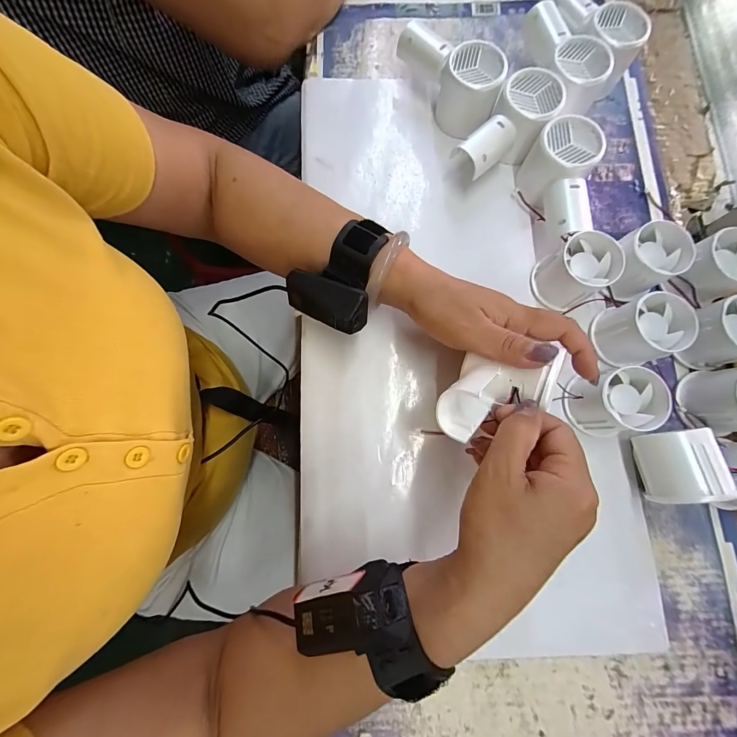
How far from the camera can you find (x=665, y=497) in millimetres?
259

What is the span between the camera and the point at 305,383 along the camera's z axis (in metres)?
0.31

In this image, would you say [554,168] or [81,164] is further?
[554,168]

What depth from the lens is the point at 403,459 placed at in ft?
0.97

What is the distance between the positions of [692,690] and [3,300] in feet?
1.70

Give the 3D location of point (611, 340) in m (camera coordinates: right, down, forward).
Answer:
(0.214, -0.025, 0.296)

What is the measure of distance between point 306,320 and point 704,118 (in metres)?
0.48

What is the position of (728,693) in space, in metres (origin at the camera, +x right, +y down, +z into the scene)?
(0.279, 0.252, 0.261)

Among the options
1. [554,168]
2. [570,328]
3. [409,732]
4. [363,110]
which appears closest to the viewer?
[570,328]

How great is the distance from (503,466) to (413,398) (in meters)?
0.13

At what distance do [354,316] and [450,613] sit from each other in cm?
19.0

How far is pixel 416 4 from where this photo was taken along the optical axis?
1.281ft

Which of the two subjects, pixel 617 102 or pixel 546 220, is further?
pixel 617 102

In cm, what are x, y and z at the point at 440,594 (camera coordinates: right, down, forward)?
(3.9, 12.2, 18.1)

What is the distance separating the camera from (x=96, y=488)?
18.4 cm

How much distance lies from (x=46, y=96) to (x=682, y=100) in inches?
22.35

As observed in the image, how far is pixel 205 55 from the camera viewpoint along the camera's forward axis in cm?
41.7

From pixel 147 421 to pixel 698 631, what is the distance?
442 millimetres

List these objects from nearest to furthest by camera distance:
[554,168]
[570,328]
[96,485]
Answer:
[96,485]
[570,328]
[554,168]

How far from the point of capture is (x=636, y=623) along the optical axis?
26.9cm

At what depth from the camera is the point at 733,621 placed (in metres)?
0.27

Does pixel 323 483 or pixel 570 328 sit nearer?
pixel 570 328

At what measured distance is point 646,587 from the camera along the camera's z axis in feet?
0.90
